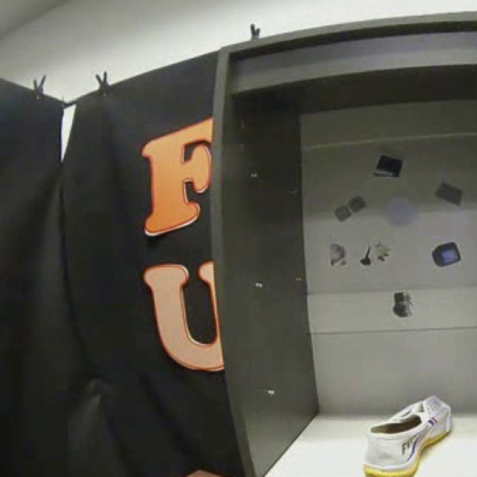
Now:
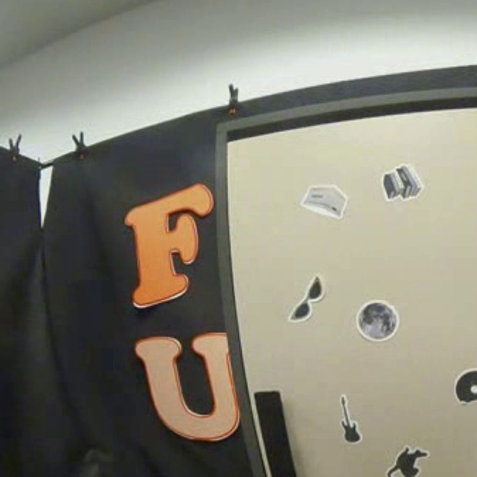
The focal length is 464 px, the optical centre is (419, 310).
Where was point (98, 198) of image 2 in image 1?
[118, 133]
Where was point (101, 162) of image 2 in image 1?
[123, 98]
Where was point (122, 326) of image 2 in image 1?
[132, 254]
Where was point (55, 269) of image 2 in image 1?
[71, 201]
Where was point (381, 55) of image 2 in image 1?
out of view
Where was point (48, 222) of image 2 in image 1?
[68, 157]
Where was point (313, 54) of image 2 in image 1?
out of view
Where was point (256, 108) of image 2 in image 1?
[279, 41]
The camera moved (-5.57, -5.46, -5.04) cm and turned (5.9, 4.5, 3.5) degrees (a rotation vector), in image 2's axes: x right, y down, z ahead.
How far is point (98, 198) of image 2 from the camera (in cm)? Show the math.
In image 1: (118, 133)
Lens distortion: too large to triangulate
Depth ~ 103.9 cm
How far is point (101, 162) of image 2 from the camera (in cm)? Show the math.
In image 1: (123, 98)
Lens distortion: too large to triangulate
Depth ~ 105.1 cm
